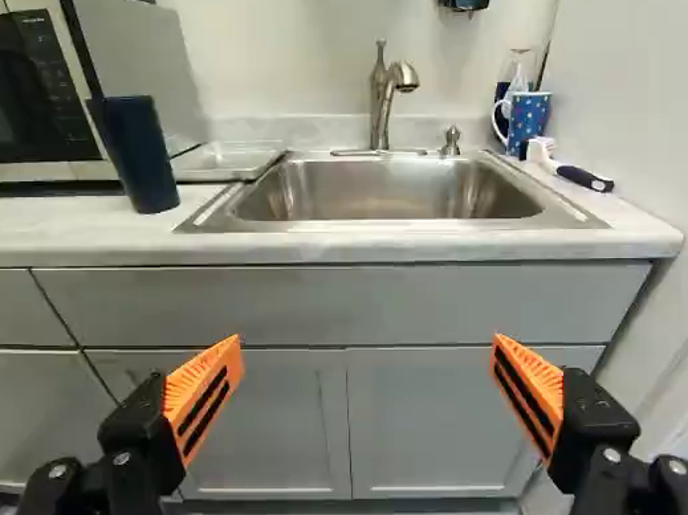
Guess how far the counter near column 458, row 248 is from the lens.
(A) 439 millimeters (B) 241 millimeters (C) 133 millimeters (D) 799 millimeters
(A)

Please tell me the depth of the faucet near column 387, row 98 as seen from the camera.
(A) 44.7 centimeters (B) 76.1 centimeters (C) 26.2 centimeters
(B)

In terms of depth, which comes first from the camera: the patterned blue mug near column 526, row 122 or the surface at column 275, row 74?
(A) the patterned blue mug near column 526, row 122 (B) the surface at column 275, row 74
(A)

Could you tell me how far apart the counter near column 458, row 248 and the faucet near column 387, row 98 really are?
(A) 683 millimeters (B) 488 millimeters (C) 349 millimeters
(B)

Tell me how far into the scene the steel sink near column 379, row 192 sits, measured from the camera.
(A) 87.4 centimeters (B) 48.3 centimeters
(A)

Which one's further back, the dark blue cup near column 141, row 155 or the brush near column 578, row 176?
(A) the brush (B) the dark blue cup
(A)

